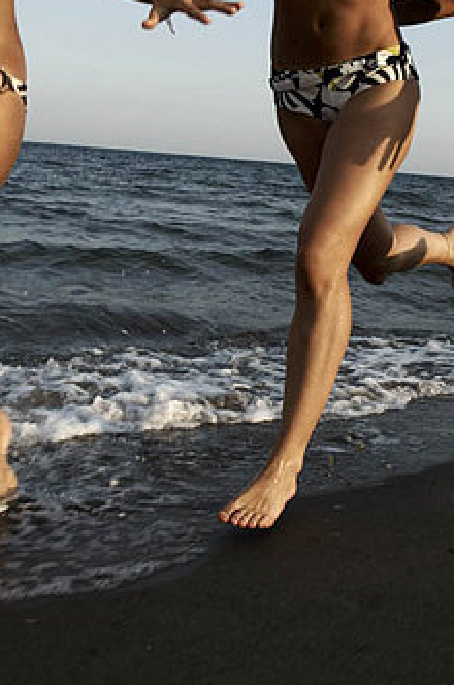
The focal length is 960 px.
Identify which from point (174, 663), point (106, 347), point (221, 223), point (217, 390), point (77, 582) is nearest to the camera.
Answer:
point (174, 663)

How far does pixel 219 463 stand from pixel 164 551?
43.5 inches

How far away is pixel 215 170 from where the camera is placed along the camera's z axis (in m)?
45.3

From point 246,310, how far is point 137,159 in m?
47.4

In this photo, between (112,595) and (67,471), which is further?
(67,471)

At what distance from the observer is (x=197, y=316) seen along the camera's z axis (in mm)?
7876

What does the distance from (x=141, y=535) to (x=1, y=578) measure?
483mm

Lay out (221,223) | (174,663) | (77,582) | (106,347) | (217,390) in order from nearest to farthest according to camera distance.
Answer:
(174,663) → (77,582) → (217,390) → (106,347) → (221,223)

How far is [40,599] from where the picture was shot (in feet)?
7.89

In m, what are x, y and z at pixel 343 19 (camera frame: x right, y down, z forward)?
(0.40, -1.10, 3.16)

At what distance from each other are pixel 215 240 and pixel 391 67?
10399 mm

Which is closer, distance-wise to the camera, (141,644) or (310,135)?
(141,644)

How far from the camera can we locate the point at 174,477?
3.57 meters

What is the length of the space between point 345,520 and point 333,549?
10.9 inches

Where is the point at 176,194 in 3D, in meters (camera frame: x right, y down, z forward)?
(-1.24, -3.62, 23.28)

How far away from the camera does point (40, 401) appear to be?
477 centimetres

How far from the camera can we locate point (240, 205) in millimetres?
21518

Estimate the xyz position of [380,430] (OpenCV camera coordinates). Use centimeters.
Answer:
(70, 40, 441)

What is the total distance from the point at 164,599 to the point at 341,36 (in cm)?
191

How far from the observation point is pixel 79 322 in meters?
7.31

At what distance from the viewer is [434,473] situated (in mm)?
3685

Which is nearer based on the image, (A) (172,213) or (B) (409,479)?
(B) (409,479)

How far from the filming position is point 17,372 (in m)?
5.43
